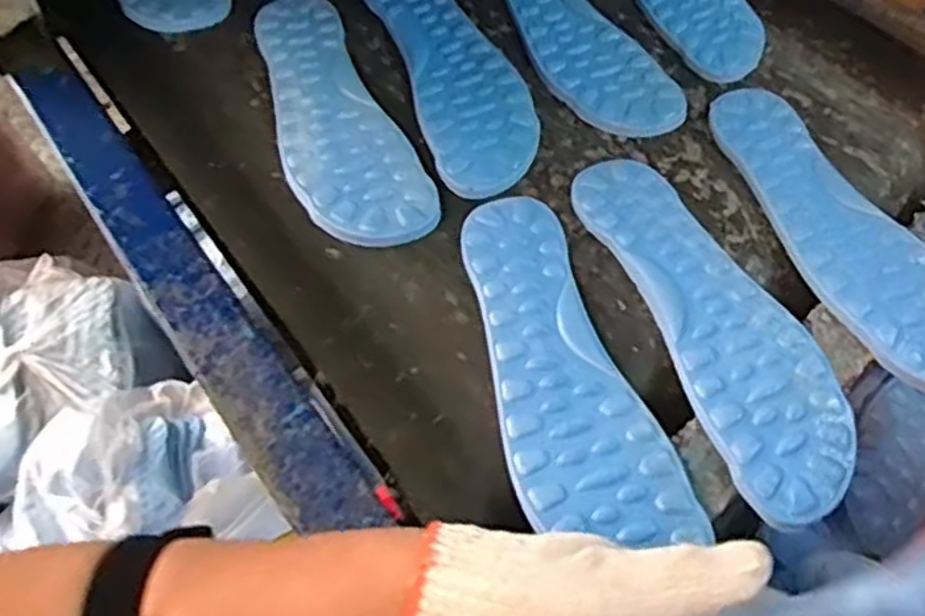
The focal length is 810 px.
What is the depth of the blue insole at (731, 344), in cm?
48.0
